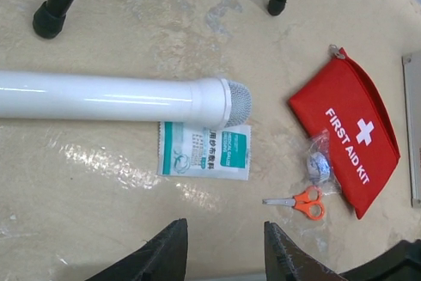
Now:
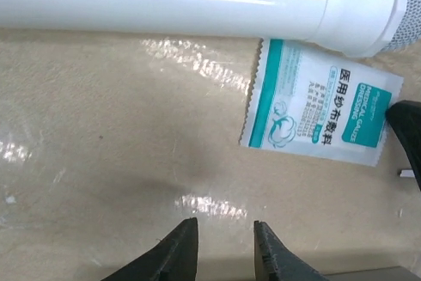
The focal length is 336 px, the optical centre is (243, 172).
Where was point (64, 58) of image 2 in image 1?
[53, 135]
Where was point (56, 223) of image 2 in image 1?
[39, 233]
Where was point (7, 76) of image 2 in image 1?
[20, 144]
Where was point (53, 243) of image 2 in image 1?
[37, 247]
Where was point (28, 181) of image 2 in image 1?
[25, 205]
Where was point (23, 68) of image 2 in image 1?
[30, 140]
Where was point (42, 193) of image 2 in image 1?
[33, 213]
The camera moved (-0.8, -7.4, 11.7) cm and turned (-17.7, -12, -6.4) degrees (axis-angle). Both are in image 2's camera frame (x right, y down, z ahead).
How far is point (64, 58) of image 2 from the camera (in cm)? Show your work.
Match in image 1: (53, 135)
Lens distortion: small
Without the rotation = (53, 135) rotated by (17.7, 12, 6.4) degrees = (136, 13)
Shift in x = 136 − 64 = 72 px
Pixels from centre = 136 − 243 = -107 px
Depth = (focal length × move right − pixels from centre × move ahead) ÷ shift = (336 × (-0.8) − (-107) × 11.7) ÷ 72 = (-268.8 − (-1251.9)) ÷ 72 = 983.1 ÷ 72 = 13.7 cm
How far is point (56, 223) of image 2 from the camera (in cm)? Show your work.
Match in image 1: (39, 233)
Lens distortion: small
Without the rotation = (39, 233) rotated by (17.7, 12, 6.4) degrees = (126, 110)
Shift in y = 110 − 223 = -113 px
Pixels from centre = 110 − 172 = -62 px
Depth = (focal length × move down − pixels from centre × move ahead) ÷ shift = (336 × (-7.4) − (-62) × 11.7) ÷ (-113) = (-2486.4 − (-725.4)) ÷ (-113) = -1761 ÷ (-113) = 15.6 cm
